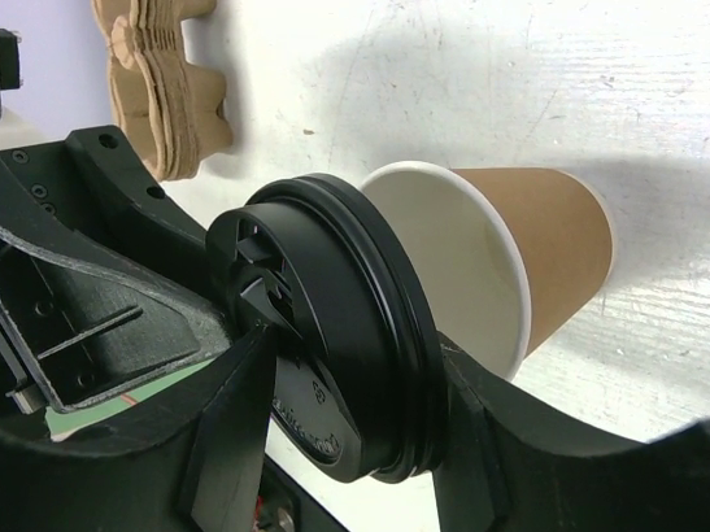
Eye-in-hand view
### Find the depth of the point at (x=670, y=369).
8.0 inches

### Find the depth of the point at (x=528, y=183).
7.1 inches

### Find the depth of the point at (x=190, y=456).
2.8 inches

